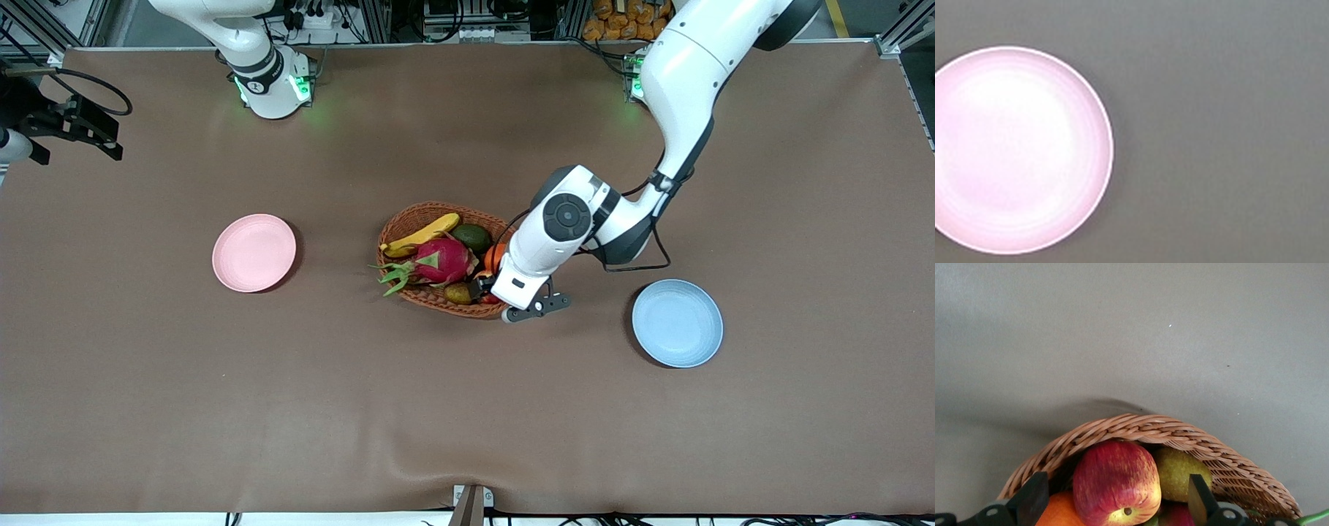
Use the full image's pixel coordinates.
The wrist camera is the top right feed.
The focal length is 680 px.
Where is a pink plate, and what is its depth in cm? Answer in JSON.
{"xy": [1005, 151], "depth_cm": 64.5}
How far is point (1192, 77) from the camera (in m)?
0.651
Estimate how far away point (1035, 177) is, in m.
0.650
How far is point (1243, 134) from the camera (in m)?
0.662
